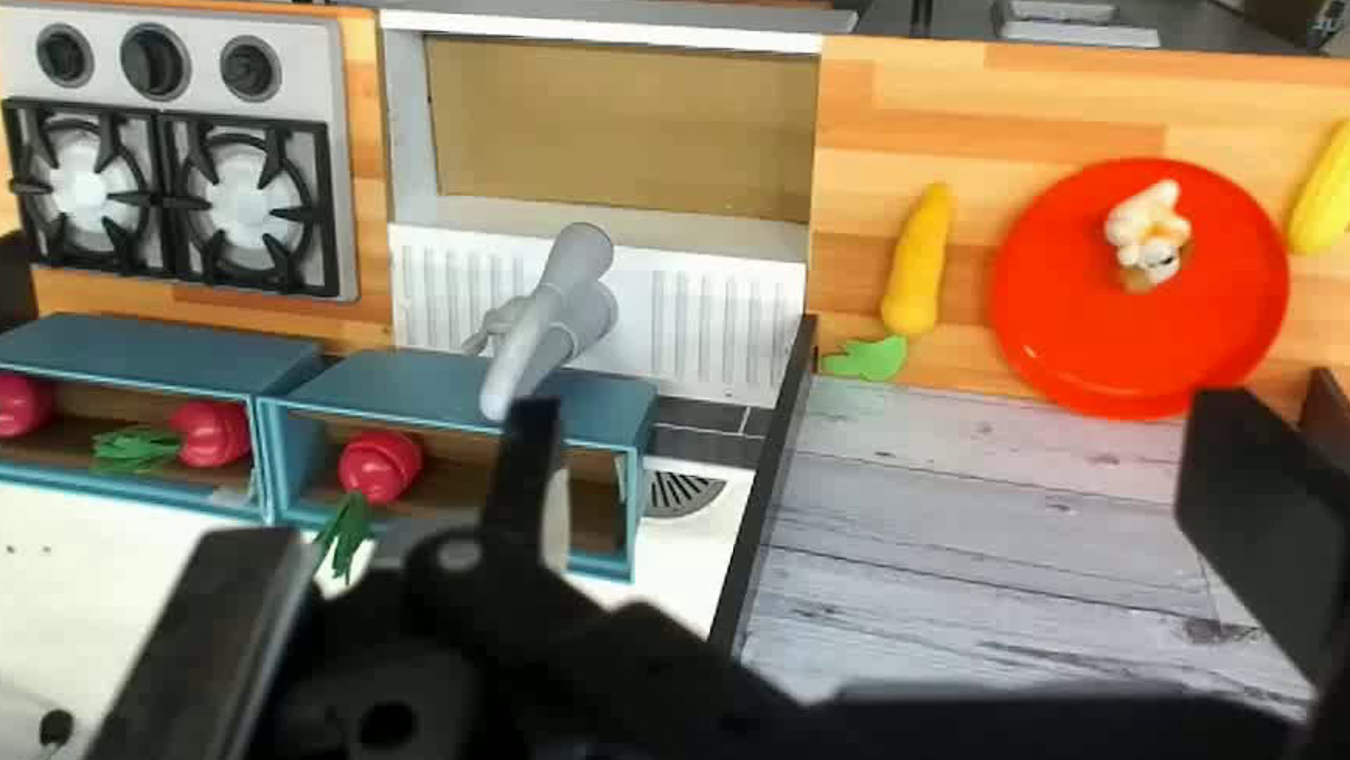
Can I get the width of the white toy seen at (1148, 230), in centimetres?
4.9 centimetres
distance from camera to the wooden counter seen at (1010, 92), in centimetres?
74.8 centimetres
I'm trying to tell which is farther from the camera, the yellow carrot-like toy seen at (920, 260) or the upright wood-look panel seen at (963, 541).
the yellow carrot-like toy
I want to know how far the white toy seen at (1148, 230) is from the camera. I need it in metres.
0.730 metres
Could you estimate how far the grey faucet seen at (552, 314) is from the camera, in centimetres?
72.8 centimetres
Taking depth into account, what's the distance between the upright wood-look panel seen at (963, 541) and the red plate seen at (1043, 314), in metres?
0.201 metres
